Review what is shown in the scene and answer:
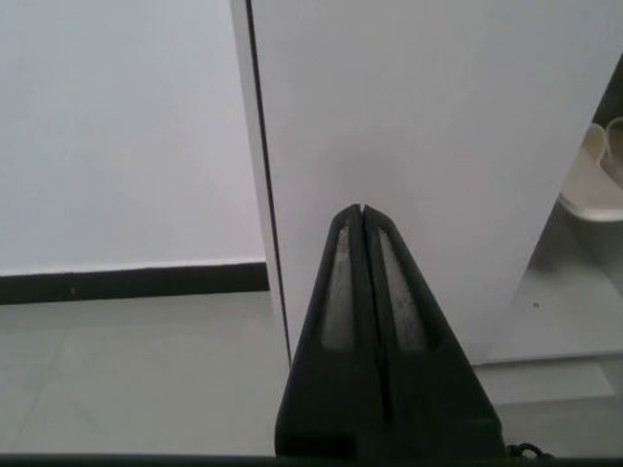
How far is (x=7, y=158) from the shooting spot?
546 millimetres

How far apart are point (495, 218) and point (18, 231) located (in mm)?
635

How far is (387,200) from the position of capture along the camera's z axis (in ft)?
0.978

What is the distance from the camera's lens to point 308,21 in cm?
21.9

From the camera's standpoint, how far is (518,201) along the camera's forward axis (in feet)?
1.002

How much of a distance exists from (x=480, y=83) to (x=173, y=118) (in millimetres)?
381

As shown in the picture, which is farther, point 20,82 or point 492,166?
point 20,82

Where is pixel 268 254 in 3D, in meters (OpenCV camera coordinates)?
(-0.033, 0.016, 0.324)

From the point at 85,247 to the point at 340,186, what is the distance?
0.507 metres

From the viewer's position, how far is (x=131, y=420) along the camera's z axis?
1.840 feet

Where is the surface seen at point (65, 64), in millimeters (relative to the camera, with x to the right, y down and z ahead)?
(-266, -183, 473)

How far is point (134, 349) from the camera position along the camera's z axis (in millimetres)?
638

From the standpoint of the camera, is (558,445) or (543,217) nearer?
(543,217)

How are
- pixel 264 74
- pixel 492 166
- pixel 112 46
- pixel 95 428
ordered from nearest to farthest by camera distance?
1. pixel 264 74
2. pixel 492 166
3. pixel 112 46
4. pixel 95 428

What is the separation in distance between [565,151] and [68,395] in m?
0.654

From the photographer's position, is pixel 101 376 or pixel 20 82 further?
pixel 101 376

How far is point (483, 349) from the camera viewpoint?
434 millimetres

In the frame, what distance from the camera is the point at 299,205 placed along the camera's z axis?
296 millimetres

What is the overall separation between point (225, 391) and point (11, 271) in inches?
15.19

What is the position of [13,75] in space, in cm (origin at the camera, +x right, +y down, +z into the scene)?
(-32.6, -17.3, 48.0)

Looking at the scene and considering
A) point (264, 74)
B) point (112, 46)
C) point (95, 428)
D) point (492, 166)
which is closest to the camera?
point (264, 74)

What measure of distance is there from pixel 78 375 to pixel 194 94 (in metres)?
0.427

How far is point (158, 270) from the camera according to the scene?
67.1 centimetres
